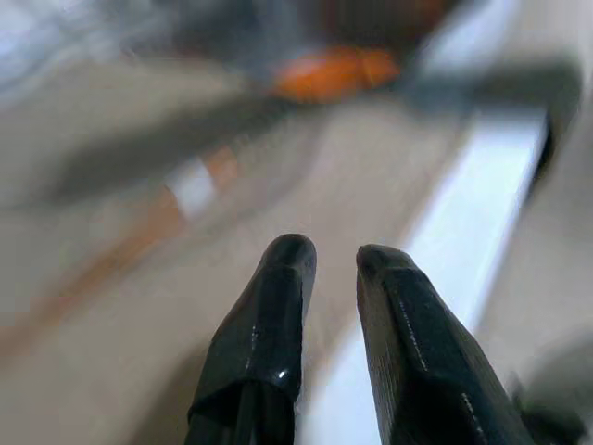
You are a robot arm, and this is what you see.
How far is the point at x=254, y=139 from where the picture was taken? 212 mm
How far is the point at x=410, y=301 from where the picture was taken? 68 mm
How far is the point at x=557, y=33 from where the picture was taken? 250 mm
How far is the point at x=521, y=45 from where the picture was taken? 249 mm
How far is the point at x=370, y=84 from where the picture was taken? 237 mm
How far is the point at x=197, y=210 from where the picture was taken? 180 mm
